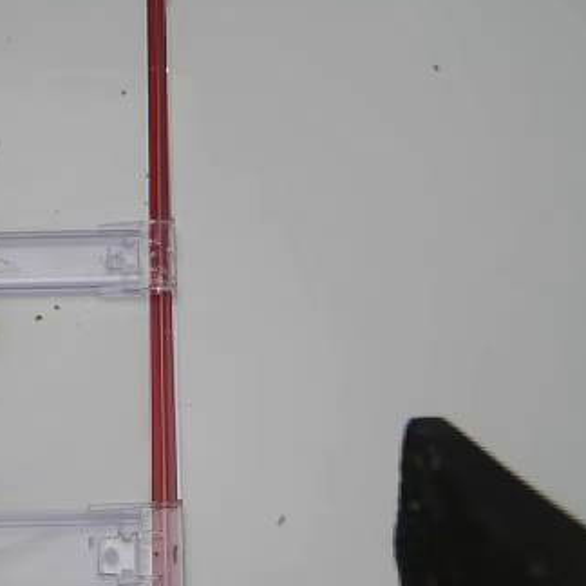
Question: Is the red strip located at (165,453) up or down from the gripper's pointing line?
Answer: Down.

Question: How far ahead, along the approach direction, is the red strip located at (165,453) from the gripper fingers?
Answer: 7.8 in.

